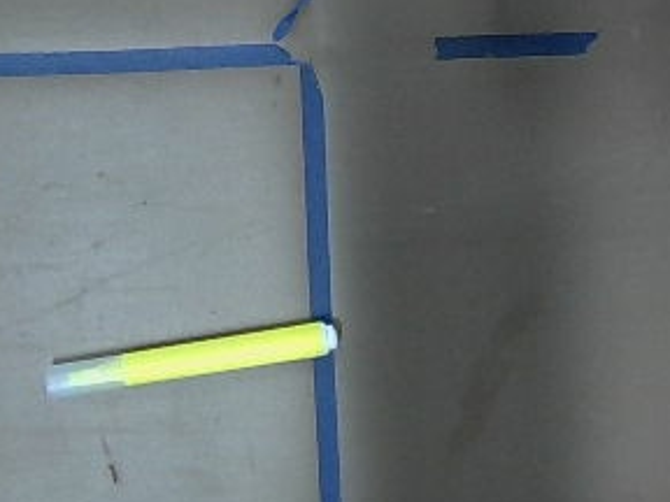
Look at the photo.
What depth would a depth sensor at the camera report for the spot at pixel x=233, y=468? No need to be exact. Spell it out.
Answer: Fifty-three centimetres
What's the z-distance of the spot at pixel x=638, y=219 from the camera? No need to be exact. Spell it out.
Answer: Fifty centimetres
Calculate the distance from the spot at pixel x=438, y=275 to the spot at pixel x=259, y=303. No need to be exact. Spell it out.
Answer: Eight centimetres
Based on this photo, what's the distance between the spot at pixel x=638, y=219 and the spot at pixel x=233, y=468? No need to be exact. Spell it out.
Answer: Twenty-three centimetres
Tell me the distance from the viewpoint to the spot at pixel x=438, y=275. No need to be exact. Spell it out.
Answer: Fifty centimetres
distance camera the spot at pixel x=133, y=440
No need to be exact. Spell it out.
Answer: Fifty-two centimetres
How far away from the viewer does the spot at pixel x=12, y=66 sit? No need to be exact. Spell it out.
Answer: Forty-eight centimetres
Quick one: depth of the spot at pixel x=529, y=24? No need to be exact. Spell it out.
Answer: Forty-seven centimetres
